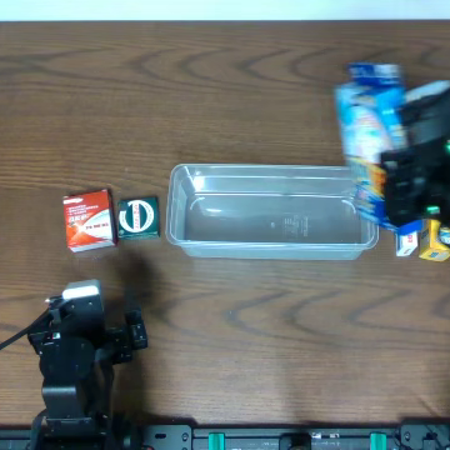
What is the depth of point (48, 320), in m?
0.73
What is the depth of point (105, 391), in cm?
66.6
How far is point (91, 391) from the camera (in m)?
0.61
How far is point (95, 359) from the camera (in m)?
0.61
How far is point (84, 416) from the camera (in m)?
0.60
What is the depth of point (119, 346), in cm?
73.0
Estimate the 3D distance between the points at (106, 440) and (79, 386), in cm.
7.5
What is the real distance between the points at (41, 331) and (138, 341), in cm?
12.2
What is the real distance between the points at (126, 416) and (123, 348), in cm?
8.6
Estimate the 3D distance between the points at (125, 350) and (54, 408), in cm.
15.6
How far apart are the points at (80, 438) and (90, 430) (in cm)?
2.1
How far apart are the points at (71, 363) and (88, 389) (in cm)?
3.5
